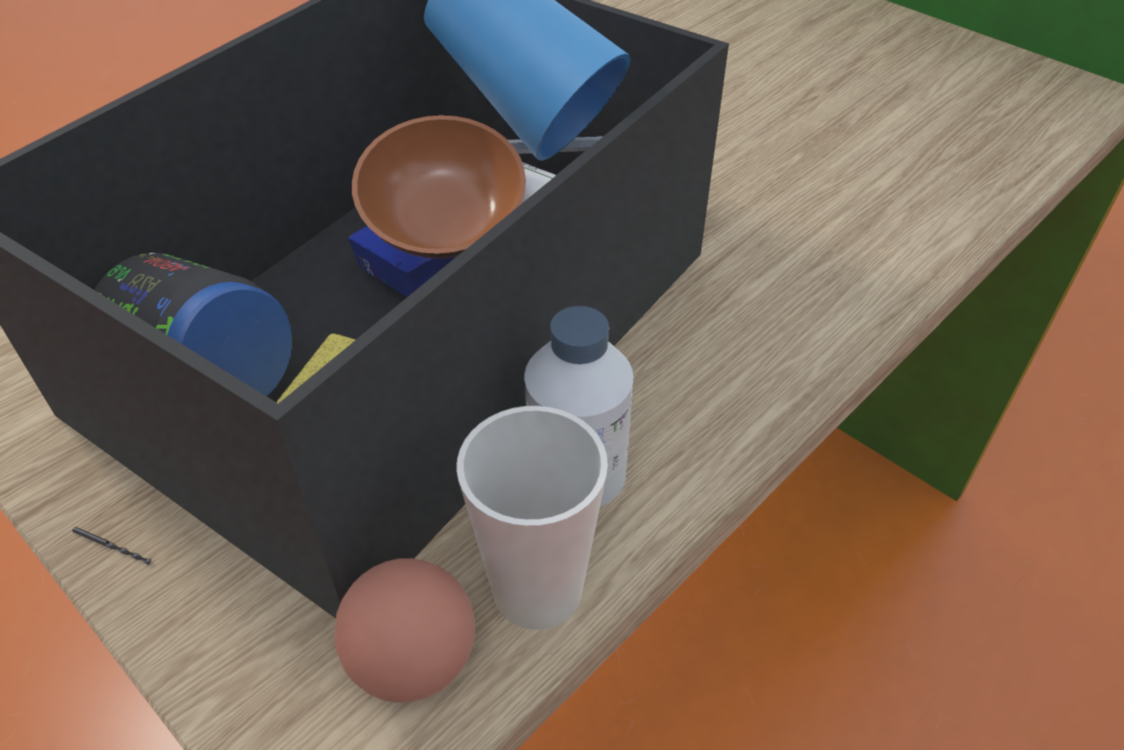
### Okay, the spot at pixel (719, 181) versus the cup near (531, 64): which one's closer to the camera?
The cup near (531, 64)

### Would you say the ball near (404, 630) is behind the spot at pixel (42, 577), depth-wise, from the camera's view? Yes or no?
No

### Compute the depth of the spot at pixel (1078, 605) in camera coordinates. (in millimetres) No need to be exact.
1211 millimetres

